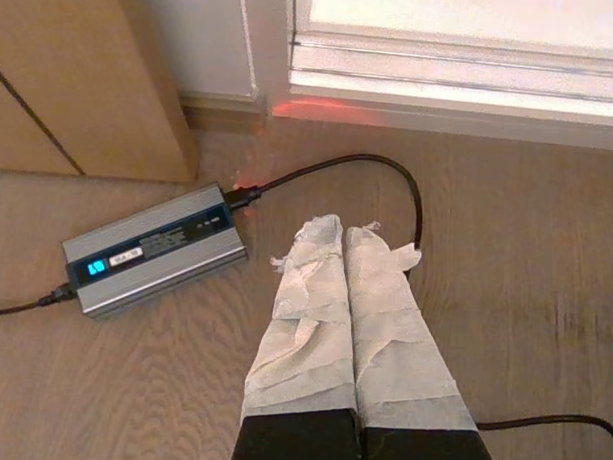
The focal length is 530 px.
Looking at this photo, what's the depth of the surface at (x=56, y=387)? around 688mm
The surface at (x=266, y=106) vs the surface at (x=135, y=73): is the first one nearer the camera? no
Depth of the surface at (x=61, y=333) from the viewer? around 711mm
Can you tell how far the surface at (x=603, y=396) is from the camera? around 706mm
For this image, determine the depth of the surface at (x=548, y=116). around 783mm
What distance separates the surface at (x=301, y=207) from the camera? around 788mm
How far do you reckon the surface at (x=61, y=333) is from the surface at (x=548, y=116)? around 758mm
